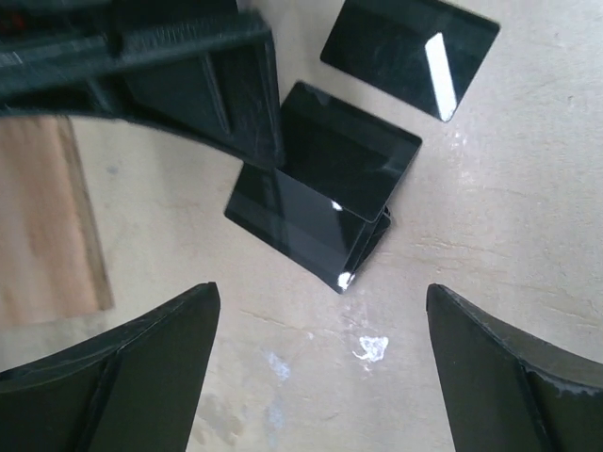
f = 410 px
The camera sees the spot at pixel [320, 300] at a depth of 25 centimetres.
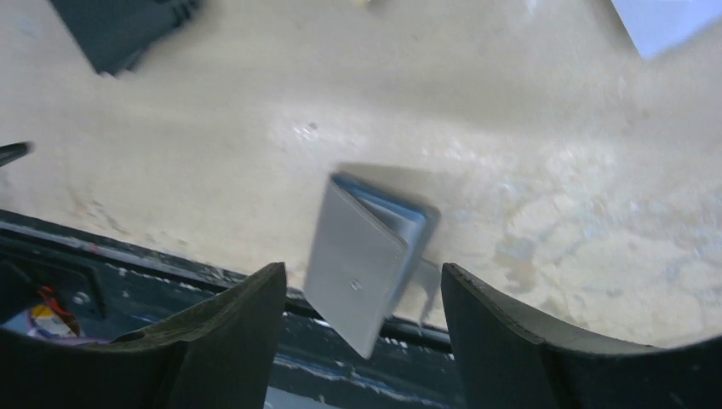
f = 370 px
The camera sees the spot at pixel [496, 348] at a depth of 8 centimetres.
